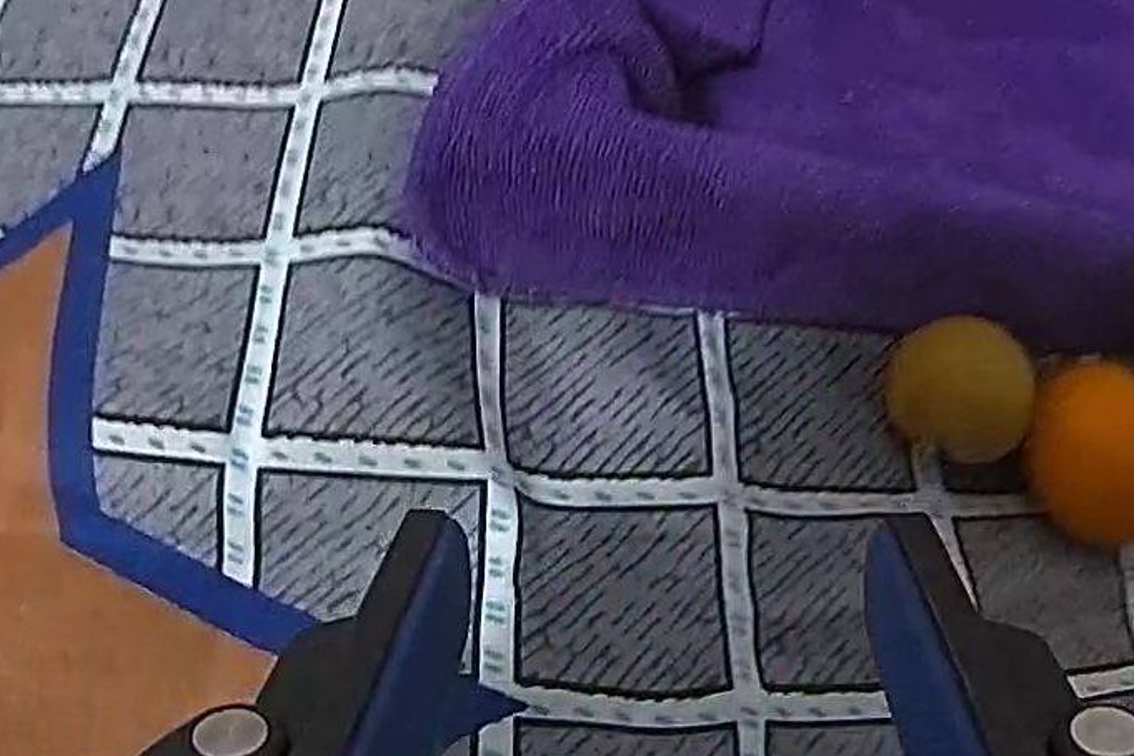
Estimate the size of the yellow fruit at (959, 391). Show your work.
Real size ≈ 2.6 cm
Edges: (959, 317), (959, 462)
Size in the image = 462 - 317 = 145 px
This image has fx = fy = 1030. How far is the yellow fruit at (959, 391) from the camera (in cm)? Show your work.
Depth = focal length · real size / size in the image = 1030 · 2.6 / 145 = 18.5 cm
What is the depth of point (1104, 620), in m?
0.177
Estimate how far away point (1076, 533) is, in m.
0.175
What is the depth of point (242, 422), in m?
0.156
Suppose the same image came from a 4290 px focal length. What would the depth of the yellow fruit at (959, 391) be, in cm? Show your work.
Depth = focal length · real size / size in the image = 4290 · 2.6 / 145 = 76.9 cm
